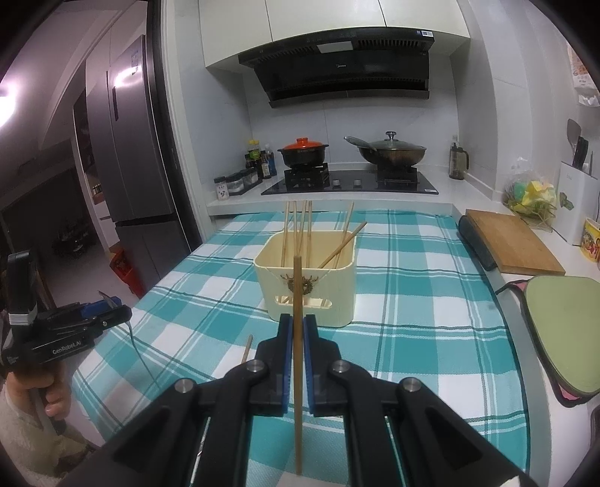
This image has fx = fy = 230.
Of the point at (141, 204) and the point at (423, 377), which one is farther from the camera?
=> The point at (141, 204)
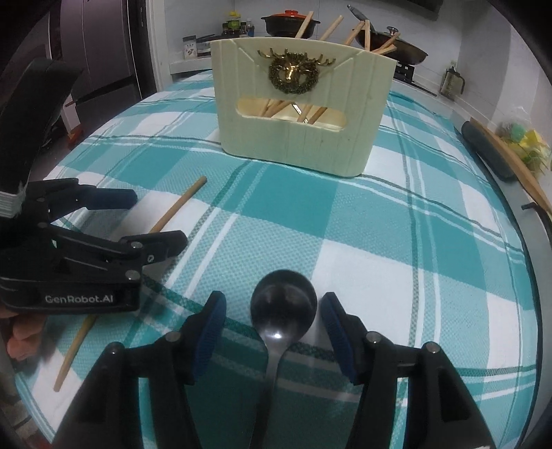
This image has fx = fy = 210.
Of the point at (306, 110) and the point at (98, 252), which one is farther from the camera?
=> The point at (306, 110)
